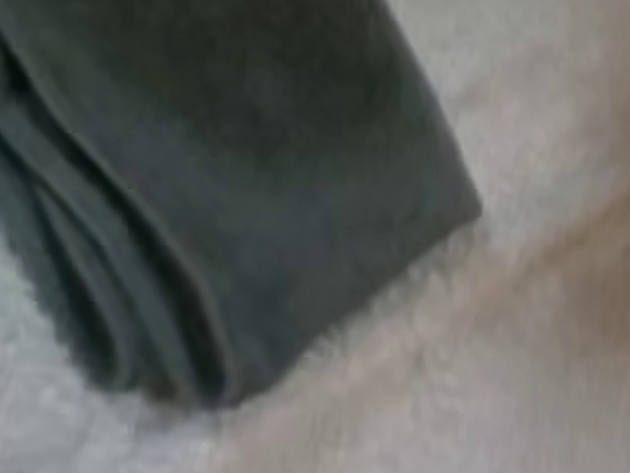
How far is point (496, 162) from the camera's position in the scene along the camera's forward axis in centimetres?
37.3

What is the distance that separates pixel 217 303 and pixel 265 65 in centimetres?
7.3

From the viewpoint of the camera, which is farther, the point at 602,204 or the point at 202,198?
the point at 602,204

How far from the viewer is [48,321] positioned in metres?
0.251

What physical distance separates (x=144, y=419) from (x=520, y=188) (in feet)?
0.576

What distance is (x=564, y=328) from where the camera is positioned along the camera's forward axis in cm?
38.0

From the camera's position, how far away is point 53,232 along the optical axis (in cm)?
25.6

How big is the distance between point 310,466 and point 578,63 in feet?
0.674

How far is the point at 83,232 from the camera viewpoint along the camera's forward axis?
0.263m

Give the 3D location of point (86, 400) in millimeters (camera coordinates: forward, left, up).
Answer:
(253, 55, -39)

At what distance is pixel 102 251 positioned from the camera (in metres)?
0.264

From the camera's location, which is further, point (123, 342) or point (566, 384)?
point (566, 384)

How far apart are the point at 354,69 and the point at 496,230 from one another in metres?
0.078

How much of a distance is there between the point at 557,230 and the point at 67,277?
0.197 meters

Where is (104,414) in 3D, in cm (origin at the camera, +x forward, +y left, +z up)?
(25.5, 5.1, -4.3)

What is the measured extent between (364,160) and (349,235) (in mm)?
26

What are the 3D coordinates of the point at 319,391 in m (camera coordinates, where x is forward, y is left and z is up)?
(0.300, -0.001, -0.044)

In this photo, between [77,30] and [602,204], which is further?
[602,204]

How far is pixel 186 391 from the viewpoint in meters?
0.271

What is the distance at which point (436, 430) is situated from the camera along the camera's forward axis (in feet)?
1.075

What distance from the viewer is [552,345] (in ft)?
1.226
